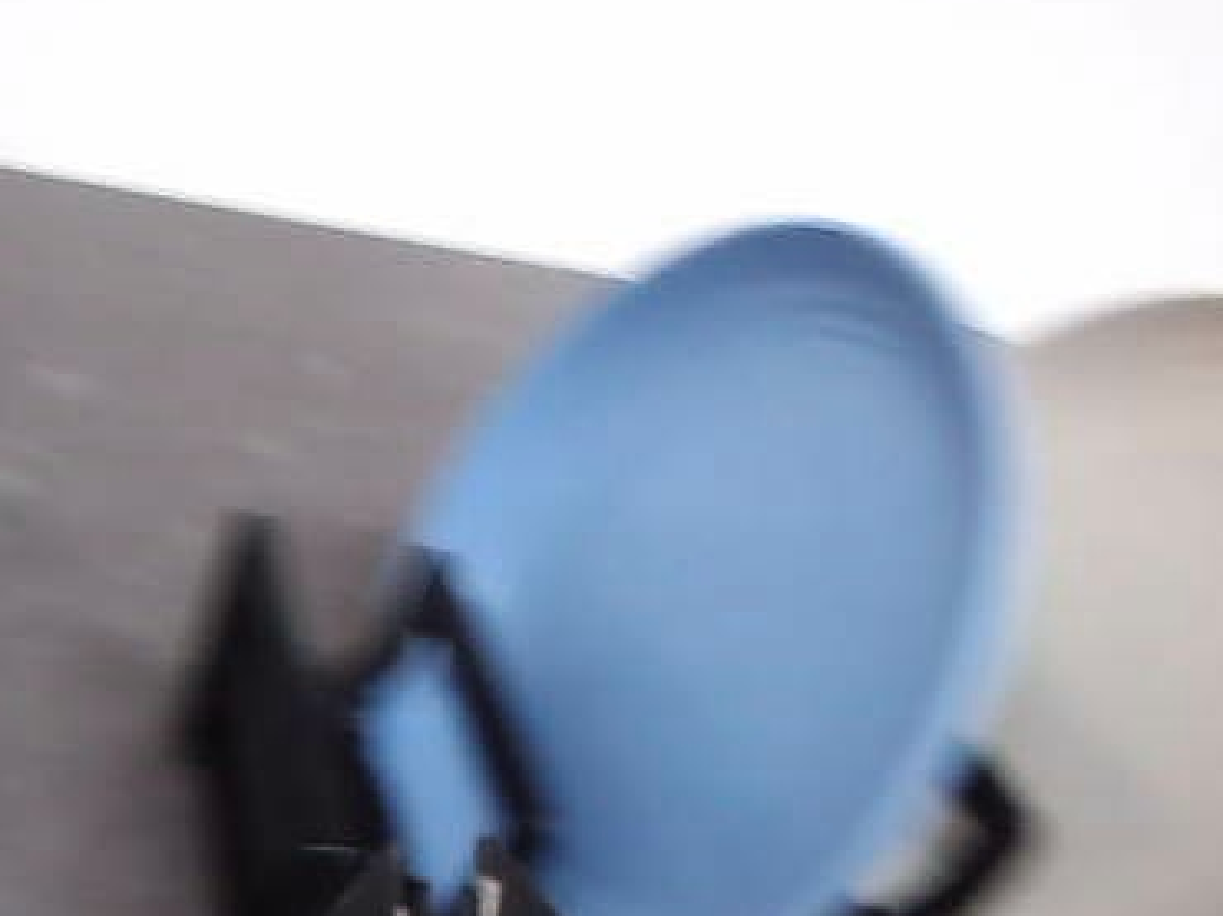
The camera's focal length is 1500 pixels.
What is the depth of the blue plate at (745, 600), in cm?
38.6
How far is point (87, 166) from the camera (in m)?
0.718
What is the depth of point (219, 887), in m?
0.384
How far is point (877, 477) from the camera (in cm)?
36.5
